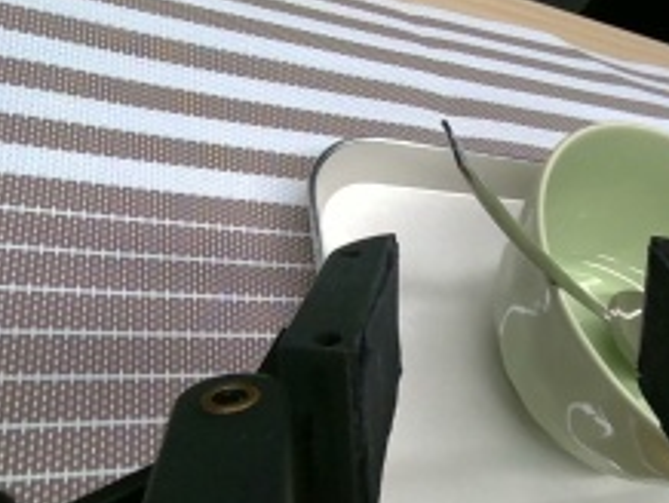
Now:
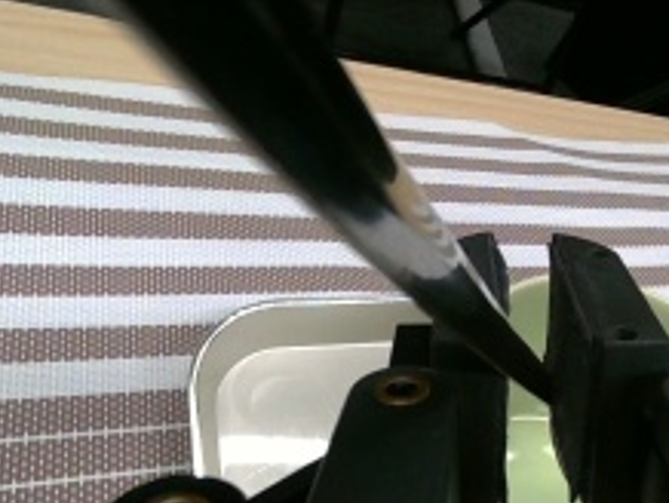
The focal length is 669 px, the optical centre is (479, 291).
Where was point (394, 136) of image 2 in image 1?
[464, 31]
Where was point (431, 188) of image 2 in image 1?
[499, 77]
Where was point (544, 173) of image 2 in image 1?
[597, 80]
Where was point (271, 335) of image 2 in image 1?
[371, 171]
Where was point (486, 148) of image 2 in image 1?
[545, 53]
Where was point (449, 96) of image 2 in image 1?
[509, 8]
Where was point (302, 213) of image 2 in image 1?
[389, 81]
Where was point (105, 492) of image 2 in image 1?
[237, 275]
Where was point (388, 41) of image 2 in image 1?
out of view
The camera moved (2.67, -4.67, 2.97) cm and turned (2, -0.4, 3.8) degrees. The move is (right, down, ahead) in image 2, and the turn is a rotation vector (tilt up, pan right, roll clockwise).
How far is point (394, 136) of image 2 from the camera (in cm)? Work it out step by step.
Same point in image 1: (464, 31)
Lens distortion: small
Corrected for the turn = (464, 31) rotated by (-2, 0.4, -3.8) degrees = (453, 59)
Disparity in y = 59 - 136 = -77 px
Pixels from centre = 59 - 291 = -232 px
Depth = (focal length * move down - pixels from centre * move ahead) / disparity = (669 * (-4.67) - (-232) * 2.97) / (-77) = (-3124.23 - (-689.04)) / (-77) = -2435.19 / (-77) = 31.6 cm
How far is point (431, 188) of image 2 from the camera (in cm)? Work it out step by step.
Same point in image 1: (499, 77)
Lens distortion: small
Corrected for the turn = (499, 77) rotated by (-2, 0.4, -3.8) degrees = (490, 101)
Disparity in y = 101 - 188 = -87 px
Pixels from centre = 101 - 291 = -190 px
Depth = (focal length * move down - pixels from centre * move ahead) / disparity = (669 * (-4.67) - (-190) * 2.97) / (-87) = (-3124.23 - (-564.3)) / (-87) = -2559.93 / (-87) = 29.4 cm
